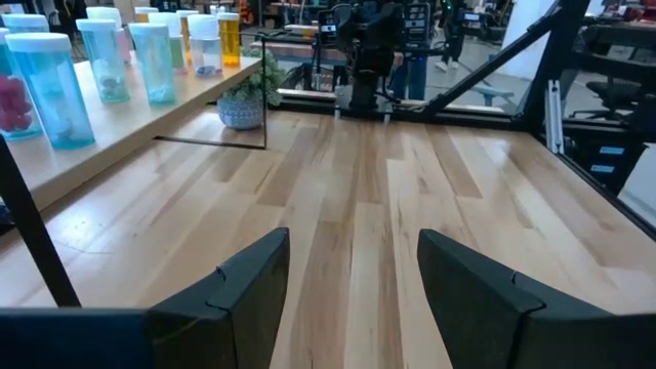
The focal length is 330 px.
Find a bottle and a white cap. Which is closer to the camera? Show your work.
Bottle: at (39, 50), depth ≈ 17.4 cm
White cap: at (203, 25), depth ≈ 35.8 cm
Depths: 17.4 < 35.8
Answer: bottle
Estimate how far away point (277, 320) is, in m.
0.089
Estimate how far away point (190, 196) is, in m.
0.423
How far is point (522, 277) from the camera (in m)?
0.073
